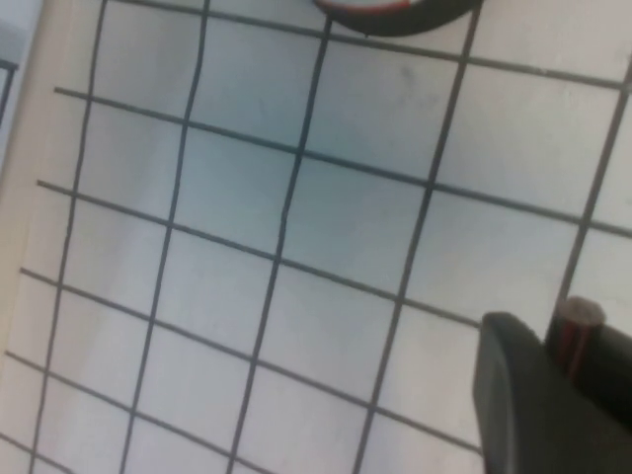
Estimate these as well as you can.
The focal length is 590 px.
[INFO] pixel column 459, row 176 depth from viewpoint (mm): 207
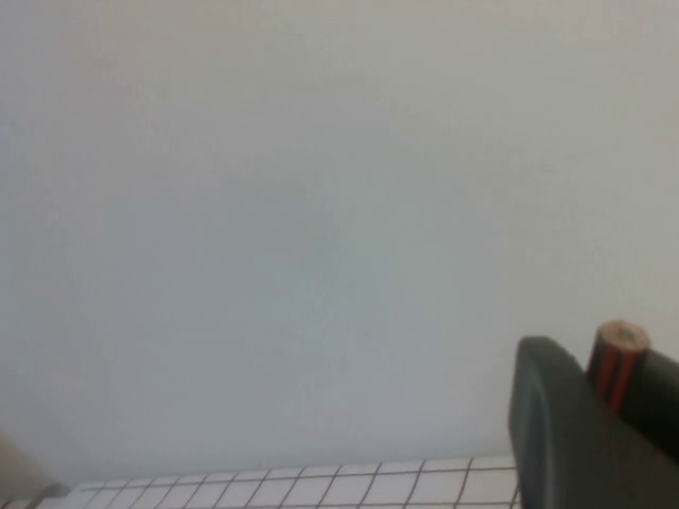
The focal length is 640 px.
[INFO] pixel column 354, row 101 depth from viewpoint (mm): 469
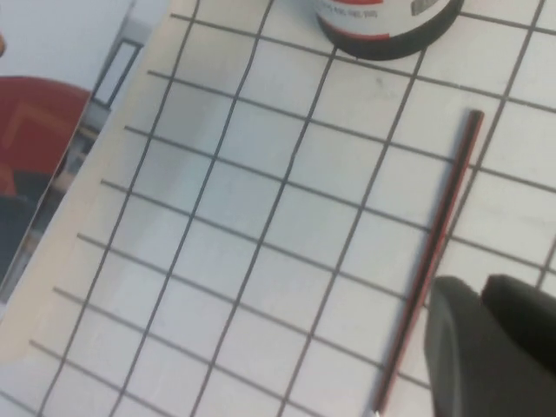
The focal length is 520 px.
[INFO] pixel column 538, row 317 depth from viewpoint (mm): 90
